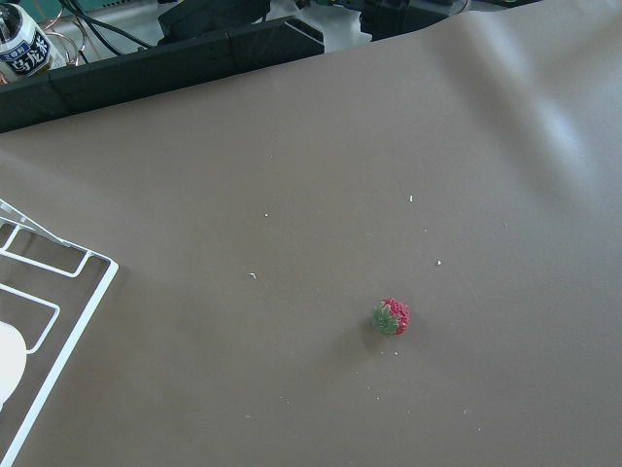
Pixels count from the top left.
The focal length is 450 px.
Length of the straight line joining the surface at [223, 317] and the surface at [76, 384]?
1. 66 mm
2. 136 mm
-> 2.
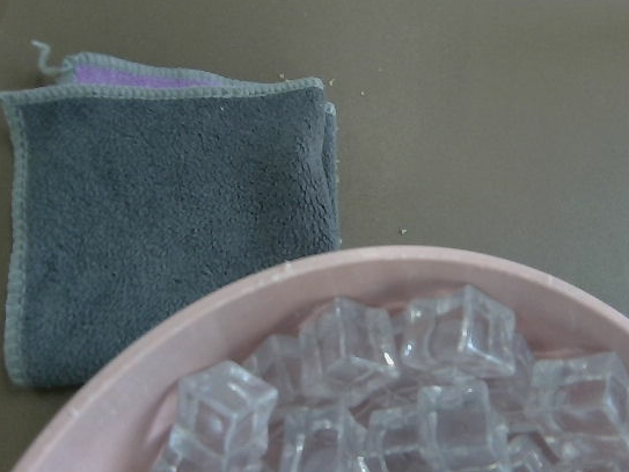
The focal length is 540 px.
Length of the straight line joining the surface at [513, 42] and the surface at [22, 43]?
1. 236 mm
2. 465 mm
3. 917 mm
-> 1.
